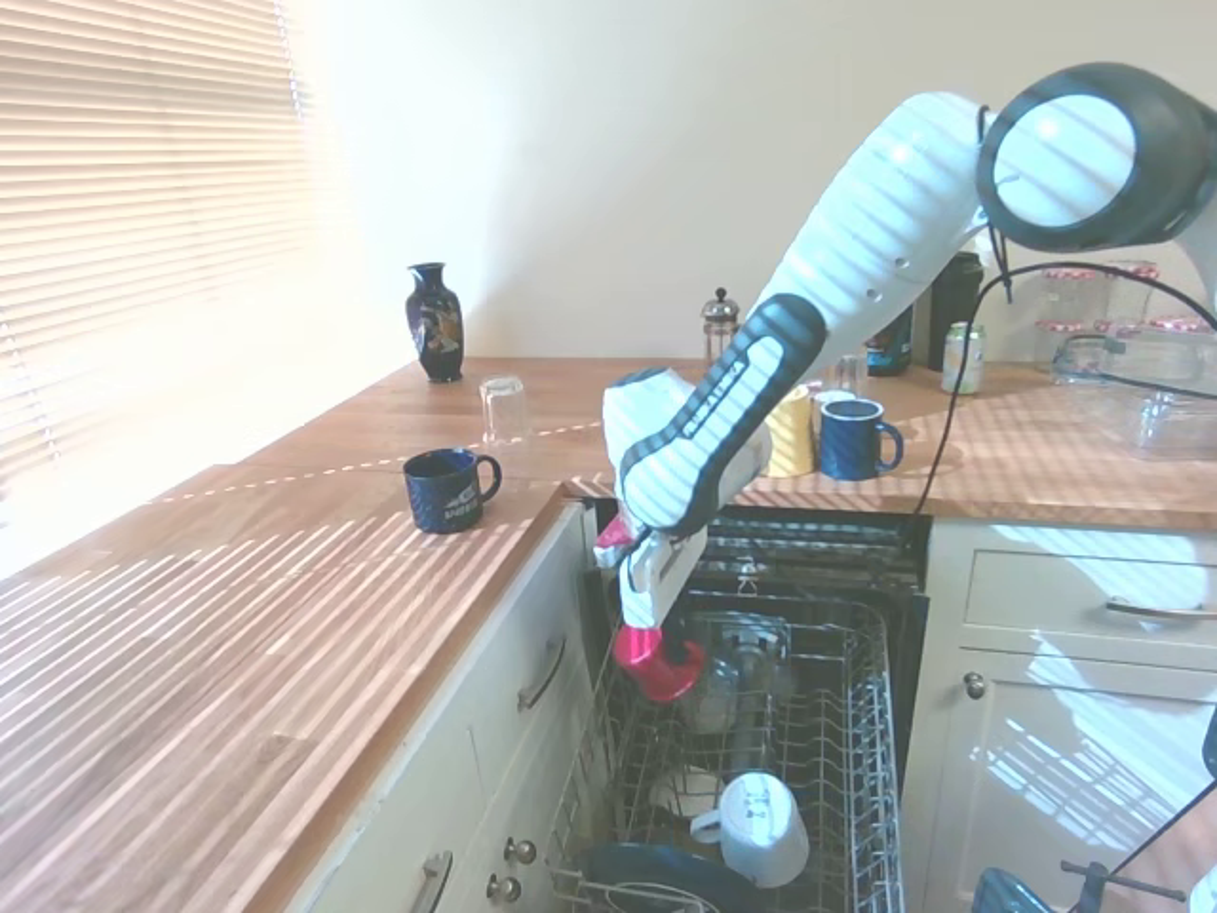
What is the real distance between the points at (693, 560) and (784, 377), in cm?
35.9
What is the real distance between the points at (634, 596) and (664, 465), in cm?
18.6
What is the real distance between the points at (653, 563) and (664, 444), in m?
0.177
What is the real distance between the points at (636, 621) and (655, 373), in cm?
26.2
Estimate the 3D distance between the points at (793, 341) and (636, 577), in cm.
31.5
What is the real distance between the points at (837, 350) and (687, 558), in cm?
35.9
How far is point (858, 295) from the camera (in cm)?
58.8
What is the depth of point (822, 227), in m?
0.592
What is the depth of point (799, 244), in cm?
61.1
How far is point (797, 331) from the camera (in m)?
0.591
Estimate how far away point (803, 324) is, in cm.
58.9
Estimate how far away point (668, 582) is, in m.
0.836
